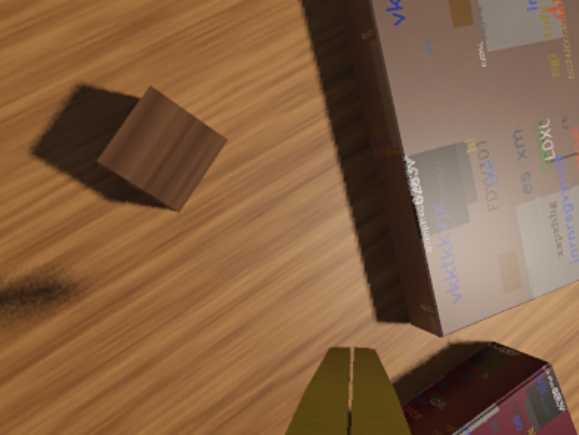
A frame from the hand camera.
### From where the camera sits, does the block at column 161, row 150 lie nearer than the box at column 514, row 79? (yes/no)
yes

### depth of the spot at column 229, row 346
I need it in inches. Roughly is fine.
approx. 8 inches

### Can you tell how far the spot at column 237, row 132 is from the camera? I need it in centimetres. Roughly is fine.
approx. 21 centimetres

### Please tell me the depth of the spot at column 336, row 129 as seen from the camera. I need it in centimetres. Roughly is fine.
approx. 22 centimetres

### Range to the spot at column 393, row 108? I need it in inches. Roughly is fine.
approx. 8 inches

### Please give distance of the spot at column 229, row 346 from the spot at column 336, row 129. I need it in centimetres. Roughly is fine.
approx. 9 centimetres

